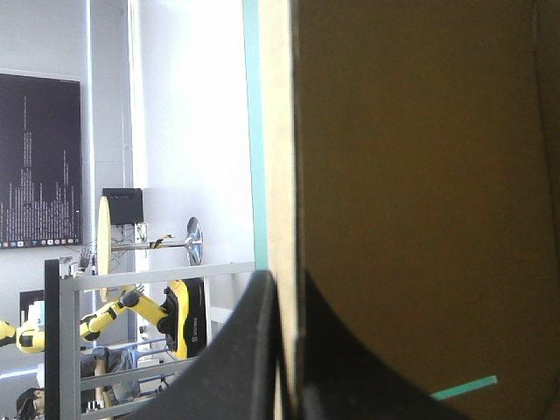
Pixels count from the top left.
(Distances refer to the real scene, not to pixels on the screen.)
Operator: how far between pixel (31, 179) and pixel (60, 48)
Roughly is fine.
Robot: Roughly 1.7 meters.
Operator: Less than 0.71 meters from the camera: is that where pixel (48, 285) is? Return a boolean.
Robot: False
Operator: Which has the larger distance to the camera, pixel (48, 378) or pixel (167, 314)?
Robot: Pixel (167, 314).
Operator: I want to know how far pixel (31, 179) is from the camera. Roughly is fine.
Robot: Roughly 4.9 meters.
